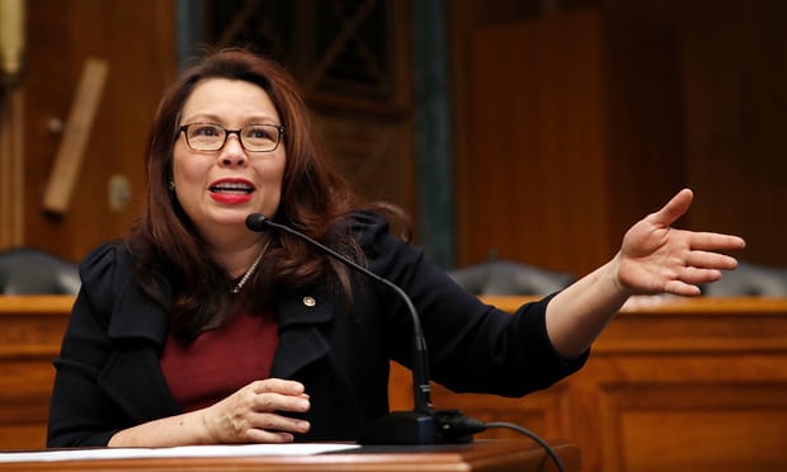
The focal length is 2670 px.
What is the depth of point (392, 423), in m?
3.14
